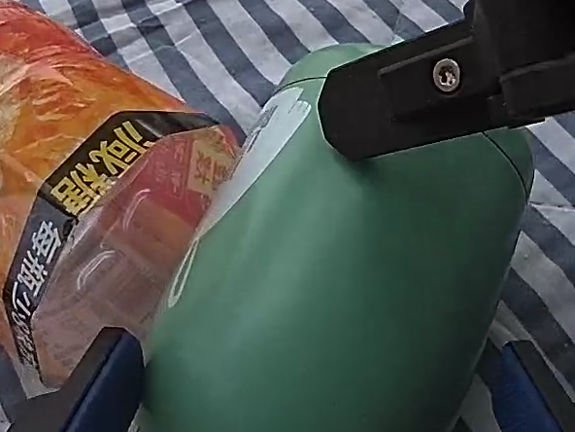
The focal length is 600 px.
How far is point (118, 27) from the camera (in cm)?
24.0
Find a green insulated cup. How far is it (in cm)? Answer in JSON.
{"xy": [328, 305], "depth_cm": 10.1}
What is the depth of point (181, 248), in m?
0.120
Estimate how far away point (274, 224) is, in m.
0.108
